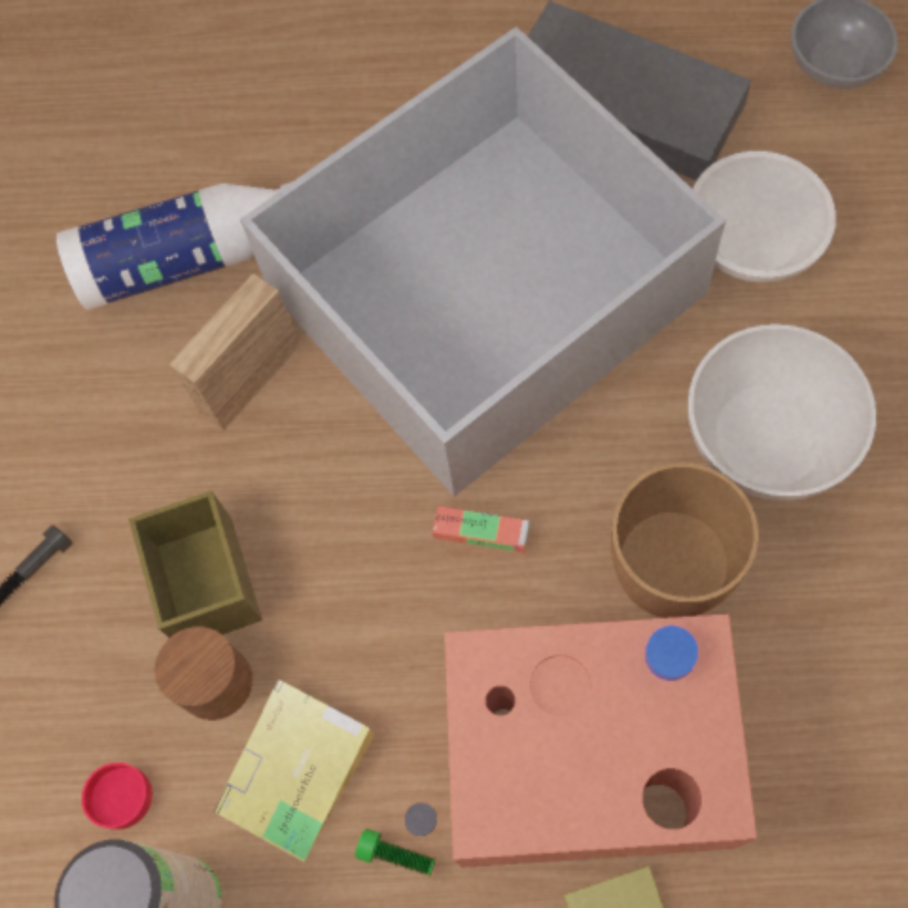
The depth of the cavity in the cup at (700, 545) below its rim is 6.8 cm.
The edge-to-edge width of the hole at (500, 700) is 1.7 cm.
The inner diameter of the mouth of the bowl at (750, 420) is 11.6 cm.
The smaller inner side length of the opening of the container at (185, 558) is 4.7 cm.
